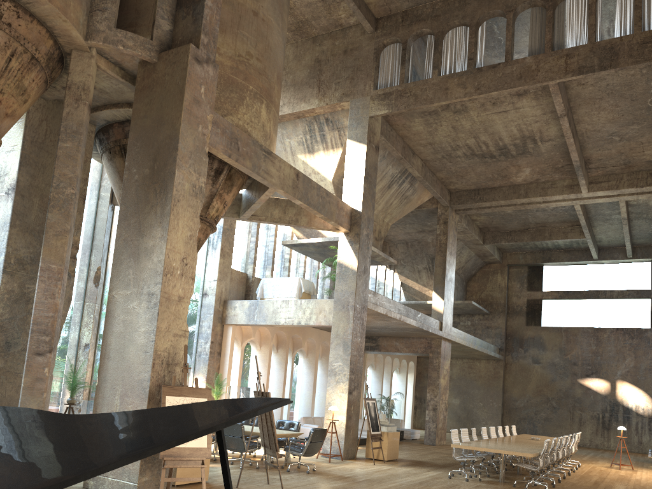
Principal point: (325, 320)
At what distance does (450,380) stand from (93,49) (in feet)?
79.5

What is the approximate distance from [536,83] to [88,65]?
934 cm

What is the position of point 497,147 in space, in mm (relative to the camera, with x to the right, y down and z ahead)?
(5211, -5246, 16992)

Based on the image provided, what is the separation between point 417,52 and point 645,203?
10.0 m

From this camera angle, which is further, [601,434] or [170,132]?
[601,434]

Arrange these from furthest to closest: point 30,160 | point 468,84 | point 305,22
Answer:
1. point 305,22
2. point 468,84
3. point 30,160

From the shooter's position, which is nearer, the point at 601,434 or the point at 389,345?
the point at 389,345

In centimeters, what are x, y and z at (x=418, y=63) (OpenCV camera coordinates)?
(308, -852, 1860)

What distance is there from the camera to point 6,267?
9.36 metres

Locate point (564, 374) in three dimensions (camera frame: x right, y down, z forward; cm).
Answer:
(1144, 259, 2685)

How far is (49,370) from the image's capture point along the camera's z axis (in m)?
7.82

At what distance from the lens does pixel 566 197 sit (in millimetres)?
19120

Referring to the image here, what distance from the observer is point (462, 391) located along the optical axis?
28.8 meters

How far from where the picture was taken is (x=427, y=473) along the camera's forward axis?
40.7ft

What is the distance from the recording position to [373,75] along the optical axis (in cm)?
1470

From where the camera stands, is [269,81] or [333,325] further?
[333,325]

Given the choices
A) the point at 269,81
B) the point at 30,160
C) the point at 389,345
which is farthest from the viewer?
the point at 389,345

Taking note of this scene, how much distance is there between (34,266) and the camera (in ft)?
32.1

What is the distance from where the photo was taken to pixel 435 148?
17432 mm

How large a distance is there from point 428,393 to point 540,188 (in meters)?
8.16

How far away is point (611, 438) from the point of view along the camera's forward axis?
25.5 meters

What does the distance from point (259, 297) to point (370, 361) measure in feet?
31.2

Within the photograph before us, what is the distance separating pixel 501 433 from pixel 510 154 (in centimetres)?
855
